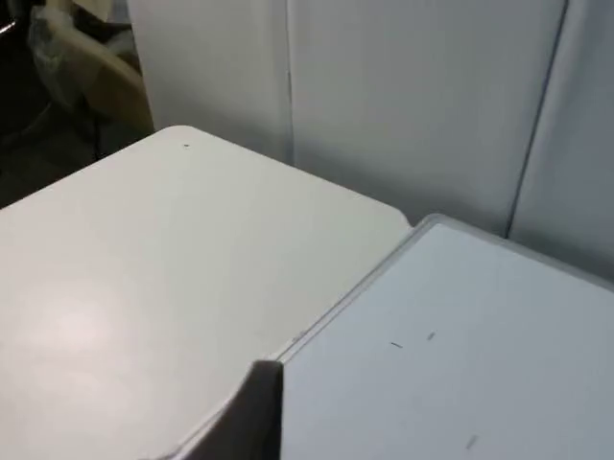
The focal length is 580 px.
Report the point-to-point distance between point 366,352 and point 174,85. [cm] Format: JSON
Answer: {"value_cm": 73.0}
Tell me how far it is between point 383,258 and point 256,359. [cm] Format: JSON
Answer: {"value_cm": 22.6}
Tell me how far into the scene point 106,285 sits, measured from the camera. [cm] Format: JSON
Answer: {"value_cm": 74.9}
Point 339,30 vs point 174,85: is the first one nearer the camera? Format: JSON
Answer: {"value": true}
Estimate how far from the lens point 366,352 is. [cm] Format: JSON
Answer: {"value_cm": 64.1}
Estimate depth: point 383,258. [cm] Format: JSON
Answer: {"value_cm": 76.8}
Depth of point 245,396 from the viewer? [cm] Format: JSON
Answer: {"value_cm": 9.8}
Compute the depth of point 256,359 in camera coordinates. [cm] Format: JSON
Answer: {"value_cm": 64.7}
